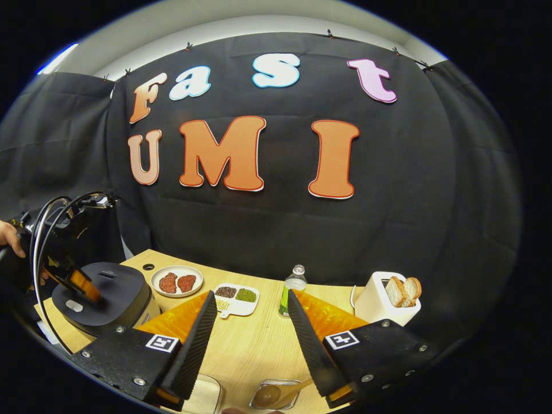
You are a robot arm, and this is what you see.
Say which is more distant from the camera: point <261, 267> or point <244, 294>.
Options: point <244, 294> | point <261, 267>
point <261, 267>
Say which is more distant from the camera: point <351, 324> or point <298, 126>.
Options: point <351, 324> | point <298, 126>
point <298, 126>
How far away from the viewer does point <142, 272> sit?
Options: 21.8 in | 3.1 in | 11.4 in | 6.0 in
21.8 in
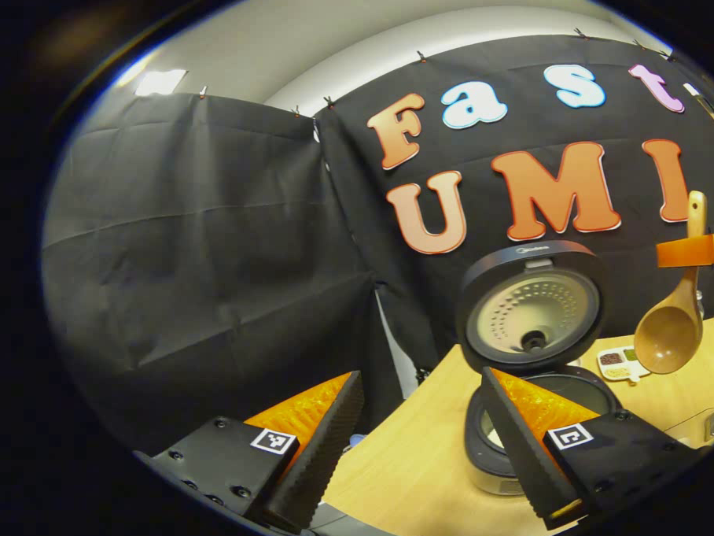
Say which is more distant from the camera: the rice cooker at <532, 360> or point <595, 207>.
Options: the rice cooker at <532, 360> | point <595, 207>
point <595, 207>
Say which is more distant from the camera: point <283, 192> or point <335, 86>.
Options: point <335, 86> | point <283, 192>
point <335, 86>
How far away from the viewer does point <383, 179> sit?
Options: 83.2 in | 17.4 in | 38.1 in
38.1 in
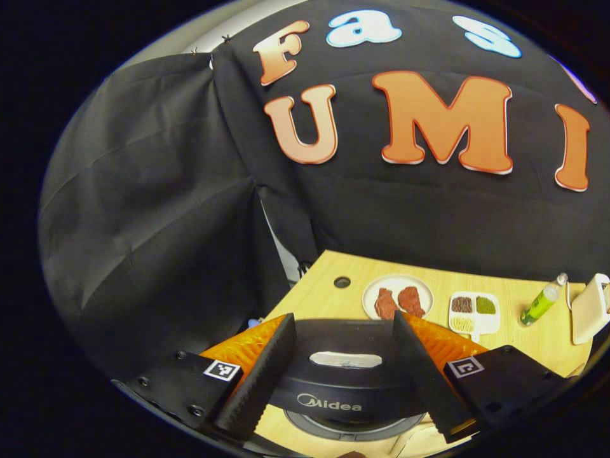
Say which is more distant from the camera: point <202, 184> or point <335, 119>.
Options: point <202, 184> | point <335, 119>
point <202, 184>
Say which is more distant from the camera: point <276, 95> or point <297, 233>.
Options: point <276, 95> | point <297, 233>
point <297, 233>
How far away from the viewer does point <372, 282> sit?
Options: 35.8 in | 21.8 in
21.8 in
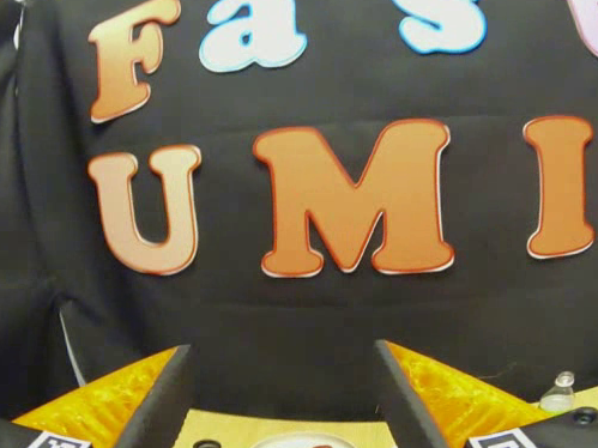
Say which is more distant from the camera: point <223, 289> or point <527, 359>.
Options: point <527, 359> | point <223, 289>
point <223, 289>
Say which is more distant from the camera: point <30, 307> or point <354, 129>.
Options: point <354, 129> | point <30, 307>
point <30, 307>
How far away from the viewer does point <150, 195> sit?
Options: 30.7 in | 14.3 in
30.7 in
